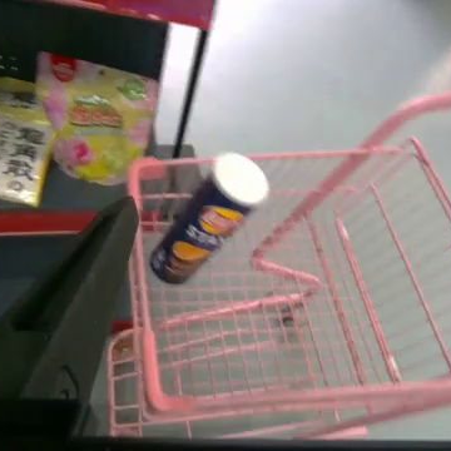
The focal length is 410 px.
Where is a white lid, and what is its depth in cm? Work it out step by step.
Pixel: (239, 177)
Edges: (217, 156), (261, 201)
Size in the image = sqrt((261 - 217)**2 + (201 - 156)**2) = 63 px
True size ~ 6.7 cm
Depth = focal length * true size / size in the image = 410 * 6.7 / 63 = 43.6 cm
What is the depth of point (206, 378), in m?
1.07
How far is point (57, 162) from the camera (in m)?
0.71
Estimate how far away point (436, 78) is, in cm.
236.1
